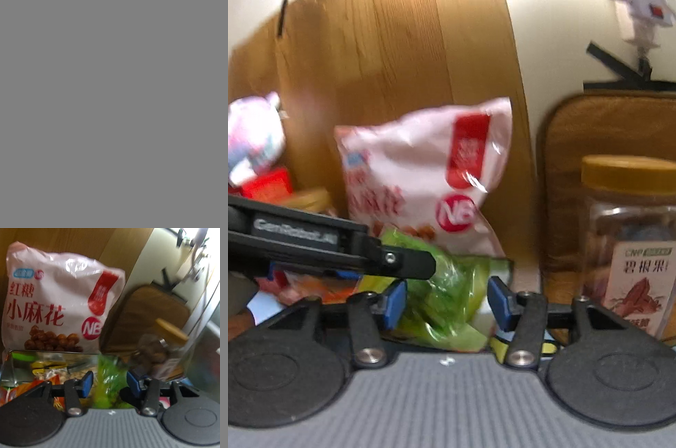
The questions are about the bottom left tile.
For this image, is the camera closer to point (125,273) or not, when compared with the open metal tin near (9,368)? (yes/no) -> no
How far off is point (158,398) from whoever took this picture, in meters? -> 0.069 meters or so.
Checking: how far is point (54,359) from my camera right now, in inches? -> 7.6 inches or so.
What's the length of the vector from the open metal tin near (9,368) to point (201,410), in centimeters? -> Looks like 21.6 centimeters.
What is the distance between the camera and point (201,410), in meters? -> It's about 0.045 meters away.
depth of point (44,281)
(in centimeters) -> 15.0 centimeters or so.
